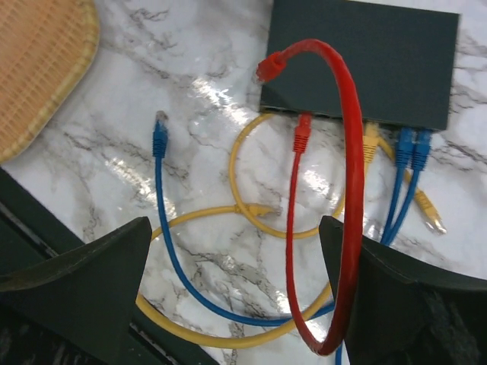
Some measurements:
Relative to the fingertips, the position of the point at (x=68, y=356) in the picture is lower.
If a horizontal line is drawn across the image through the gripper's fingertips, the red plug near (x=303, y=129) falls above it.
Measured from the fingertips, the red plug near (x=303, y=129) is 135 millimetres away.
